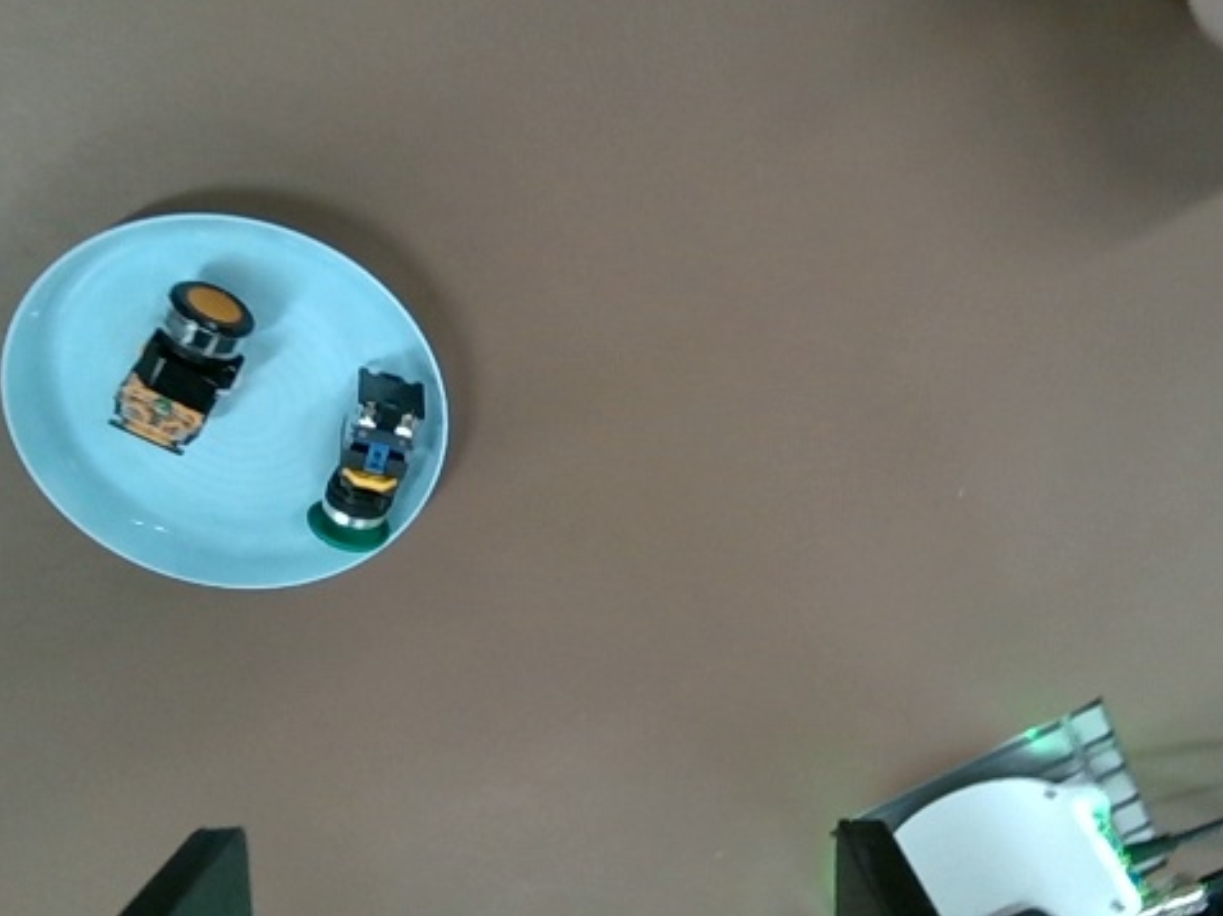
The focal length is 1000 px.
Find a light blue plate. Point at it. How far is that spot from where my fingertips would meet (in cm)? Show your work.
Where the fingertips would meet: at (549, 841), depth ≈ 16.4 cm
Light blue plate: at (213, 513), depth ≈ 47.7 cm
Ahead = object depth − fingertip depth = 47.7 − 16.4 = 31.3 cm
Right of the fingertips ≈ -18.2 cm
Down from the fingertips ≈ -4.0 cm
Straight-line distance = √(ahead² + right² + down²) = √(31.3² + (-18.2)² + (-4.0)²) = 36.4 cm
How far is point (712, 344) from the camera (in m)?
0.47
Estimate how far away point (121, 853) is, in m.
0.59
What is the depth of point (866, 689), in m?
0.60
